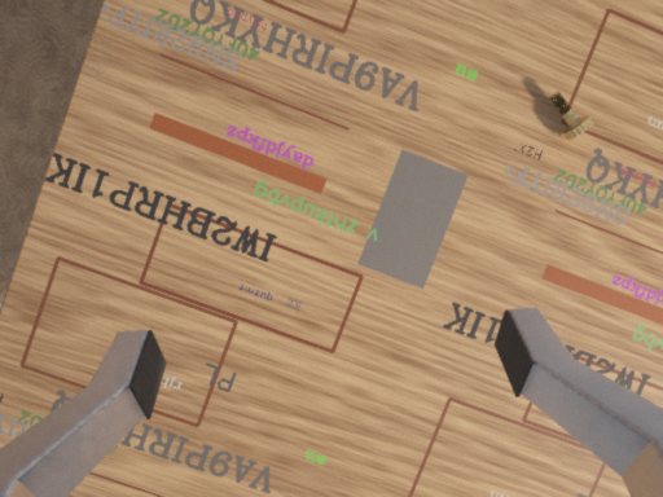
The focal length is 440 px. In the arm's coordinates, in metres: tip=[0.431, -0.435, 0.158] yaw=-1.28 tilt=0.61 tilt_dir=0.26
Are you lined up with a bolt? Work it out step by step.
Bolt: at (570, 117)
Spot straight below the gripper: (323, 278)
Offset right in the image ≈ 0.131 m
Offset up in the image ≈ 0.077 m
Image right, in the arm's axes = (cos(yaw), sin(yaw)) = (cos(-1.28), sin(-1.28)) = (0.287, -0.958)
Image up, in the arm's axes = (-sin(yaw), cos(yaw)) = (0.958, 0.287)
Move = offset right × image right + offset up × image up = 0.131 × (0.287, -0.958) + 0.077 × (0.958, 0.287) = (0.111, -0.103) m
Goal = tip + move = (0.431, -0.435) + (0.111, -0.103) = (0.542, -0.538) m
Length of the move = √(0.111² + (-0.103)²) = 0.151 m
Lined up (within 0.02 m)? 0.151 ≥ 0.02, so no
